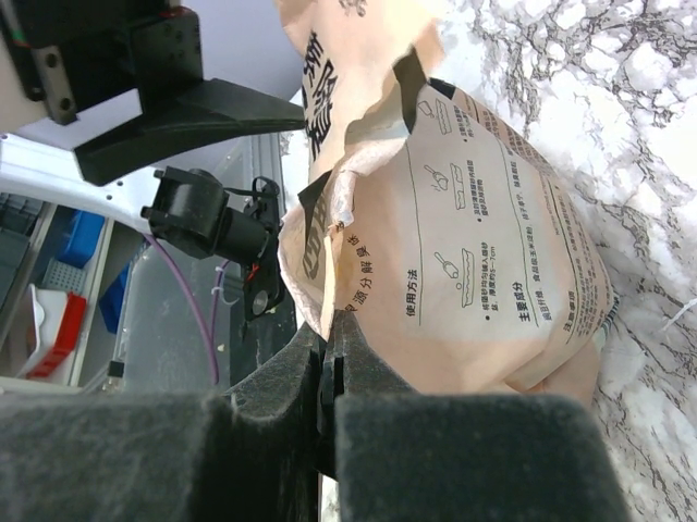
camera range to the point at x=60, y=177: 0.432 m
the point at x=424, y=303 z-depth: 0.161 m
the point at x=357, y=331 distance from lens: 0.118 m
